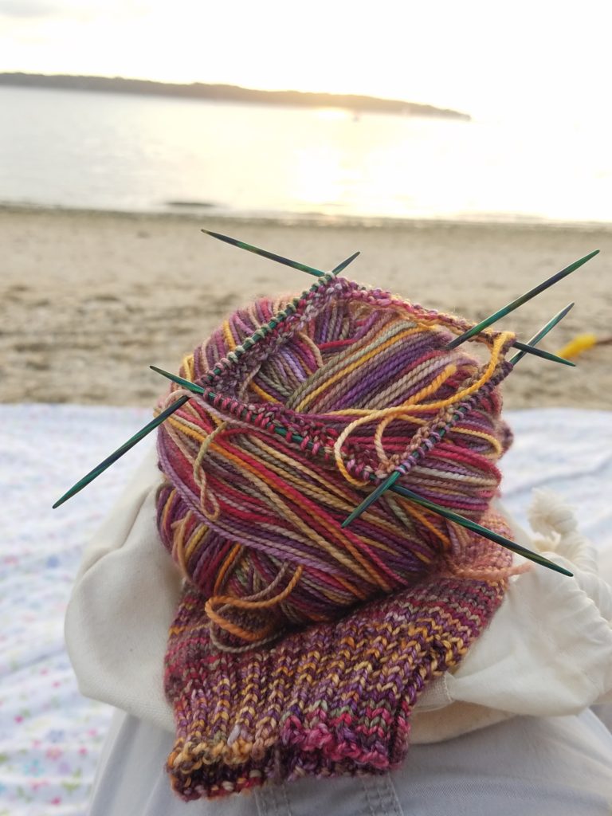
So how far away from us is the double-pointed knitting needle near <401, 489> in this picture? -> That's 0.295m.
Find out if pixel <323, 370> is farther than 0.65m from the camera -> no
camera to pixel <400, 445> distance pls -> Estimated at 0.309m.
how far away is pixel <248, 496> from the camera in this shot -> Somewhere near 0.307m.
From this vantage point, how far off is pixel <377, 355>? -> Looks like 0.318m.
